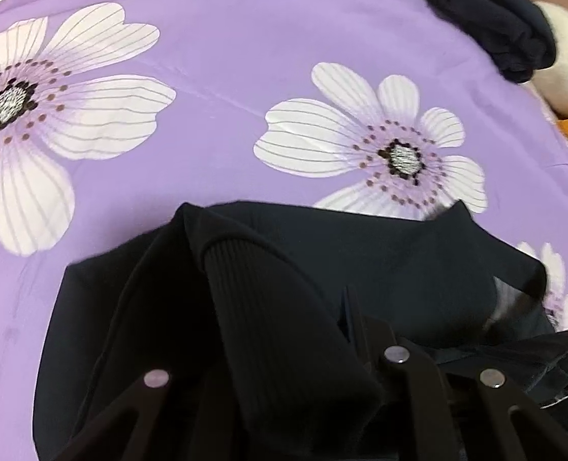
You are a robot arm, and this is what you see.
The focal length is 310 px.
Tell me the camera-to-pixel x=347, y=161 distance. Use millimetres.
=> Pixel x=347, y=161 lies at roughly 238 mm from the camera.
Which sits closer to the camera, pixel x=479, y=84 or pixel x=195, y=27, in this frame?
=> Comparing pixel x=479, y=84 and pixel x=195, y=27, the smaller distance from the camera belongs to pixel x=195, y=27.
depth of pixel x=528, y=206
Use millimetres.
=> Pixel x=528, y=206 appears at a camera distance of 341 mm.
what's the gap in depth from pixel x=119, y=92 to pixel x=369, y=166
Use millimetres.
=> The extra depth of pixel x=369, y=166 over pixel x=119, y=92 is 60 mm.
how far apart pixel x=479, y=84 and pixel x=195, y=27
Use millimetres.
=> The real-world distance between pixel x=479, y=84 and pixel x=195, y=27 is approximately 369 mm.
